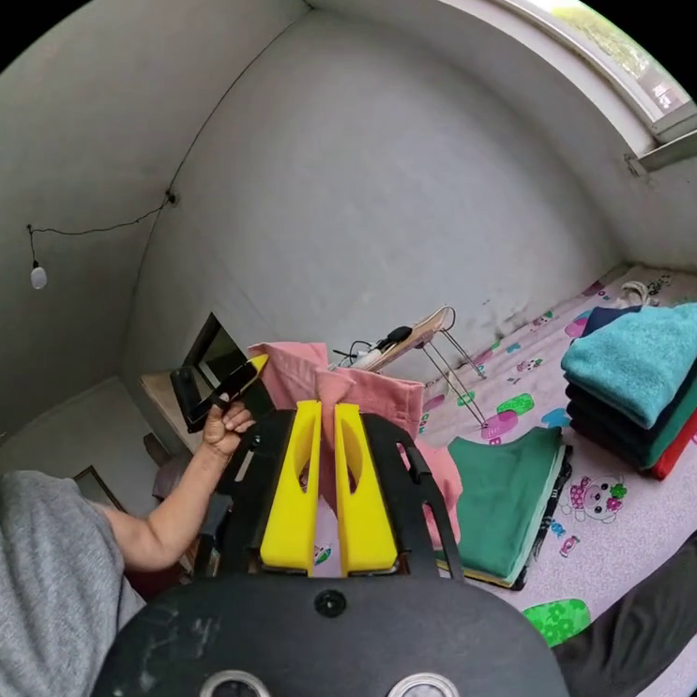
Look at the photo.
Has point 495,373 got more than 2 metres of space between it and the camera?
no
At what distance from the camera does point 437,426 appear?
1.23 metres
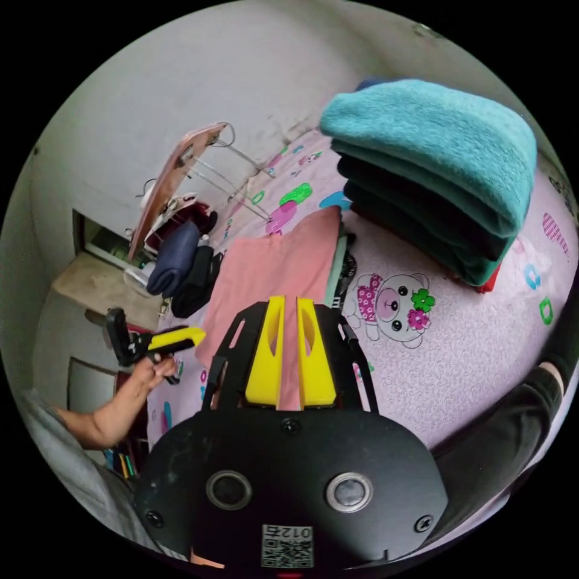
Has point 221,227 got more than 0.45 metres of space between it and the camera?
yes
At what distance from the camera does point 159,203 appear?
0.63 metres
